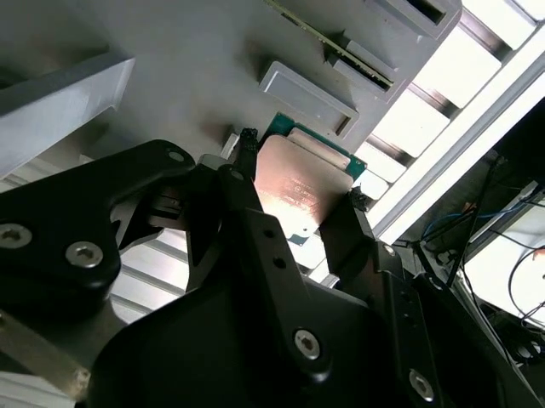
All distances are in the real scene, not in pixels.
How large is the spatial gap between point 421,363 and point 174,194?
0.079 metres

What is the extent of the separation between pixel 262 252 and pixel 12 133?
0.321 feet

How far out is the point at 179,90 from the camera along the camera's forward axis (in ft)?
0.651

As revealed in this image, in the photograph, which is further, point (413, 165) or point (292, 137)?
point (413, 165)

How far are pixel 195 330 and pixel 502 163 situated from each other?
4.440 ft

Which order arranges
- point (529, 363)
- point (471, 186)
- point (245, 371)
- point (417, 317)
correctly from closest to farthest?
point (245, 371), point (417, 317), point (471, 186), point (529, 363)

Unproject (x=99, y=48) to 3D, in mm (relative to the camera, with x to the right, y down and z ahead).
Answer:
(-96, -86, 186)

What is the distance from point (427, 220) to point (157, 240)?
123.6 centimetres

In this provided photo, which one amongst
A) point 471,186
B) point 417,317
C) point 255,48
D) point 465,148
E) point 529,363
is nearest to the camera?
point 417,317

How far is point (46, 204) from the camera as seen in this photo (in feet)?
0.227

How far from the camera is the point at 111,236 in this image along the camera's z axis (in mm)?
70

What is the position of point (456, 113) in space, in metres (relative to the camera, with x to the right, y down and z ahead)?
(0.117, -0.056, 0.210)

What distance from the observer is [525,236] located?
1160mm

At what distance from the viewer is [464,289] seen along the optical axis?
109.0cm

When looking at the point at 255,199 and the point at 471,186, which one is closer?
the point at 255,199

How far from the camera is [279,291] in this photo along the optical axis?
7.0cm

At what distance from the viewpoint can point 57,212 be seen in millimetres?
69

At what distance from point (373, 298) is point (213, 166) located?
6.7cm

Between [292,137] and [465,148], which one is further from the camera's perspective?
[465,148]

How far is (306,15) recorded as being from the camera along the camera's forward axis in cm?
17.6

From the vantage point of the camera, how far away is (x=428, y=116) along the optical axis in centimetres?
21.0

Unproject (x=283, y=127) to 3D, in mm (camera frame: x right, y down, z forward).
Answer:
(5, -29, 133)

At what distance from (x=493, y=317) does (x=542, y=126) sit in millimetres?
935
